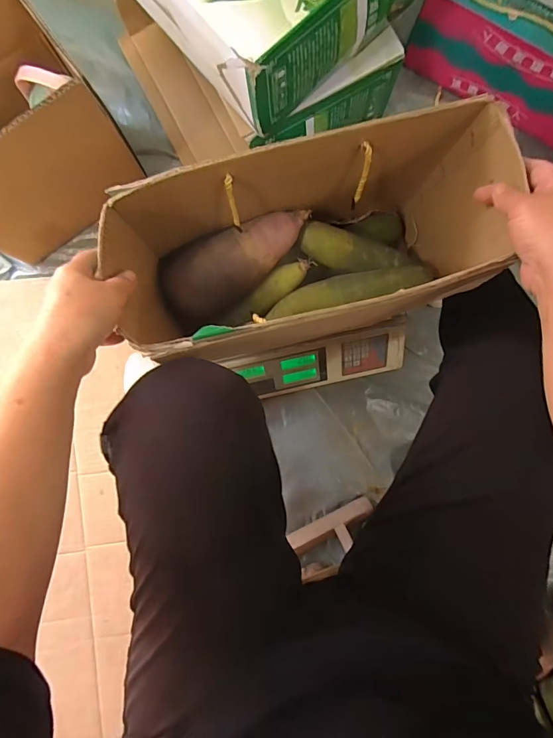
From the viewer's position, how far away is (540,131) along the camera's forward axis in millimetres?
715

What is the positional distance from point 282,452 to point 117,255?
448 millimetres

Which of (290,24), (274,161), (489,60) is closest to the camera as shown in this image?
(274,161)

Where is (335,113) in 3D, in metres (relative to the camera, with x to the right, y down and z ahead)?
(0.090, -0.393, 0.622)

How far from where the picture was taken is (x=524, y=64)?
0.621 metres

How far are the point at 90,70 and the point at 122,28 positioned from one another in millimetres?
109

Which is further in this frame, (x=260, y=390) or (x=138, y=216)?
(x=260, y=390)

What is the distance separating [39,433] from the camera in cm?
26.6

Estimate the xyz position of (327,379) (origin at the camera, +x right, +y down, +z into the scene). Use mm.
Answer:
(87, 18, 690)

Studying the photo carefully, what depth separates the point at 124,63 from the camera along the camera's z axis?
0.726 metres

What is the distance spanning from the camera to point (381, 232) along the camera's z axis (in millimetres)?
588

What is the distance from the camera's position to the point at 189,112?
721mm

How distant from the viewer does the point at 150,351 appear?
352 millimetres

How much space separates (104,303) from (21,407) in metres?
0.100

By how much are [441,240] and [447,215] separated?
3.6cm

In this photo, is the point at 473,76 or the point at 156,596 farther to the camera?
the point at 473,76

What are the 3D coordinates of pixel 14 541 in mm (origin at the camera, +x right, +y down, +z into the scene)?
(-158, 104, 243)

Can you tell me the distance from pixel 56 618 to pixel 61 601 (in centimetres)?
2.7

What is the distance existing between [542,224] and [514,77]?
20.32 inches

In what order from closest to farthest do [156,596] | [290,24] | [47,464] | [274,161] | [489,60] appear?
[47,464] → [156,596] → [274,161] → [290,24] → [489,60]

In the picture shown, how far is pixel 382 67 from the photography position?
58.0 cm

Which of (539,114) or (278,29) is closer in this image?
(278,29)

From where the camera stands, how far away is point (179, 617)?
306 millimetres
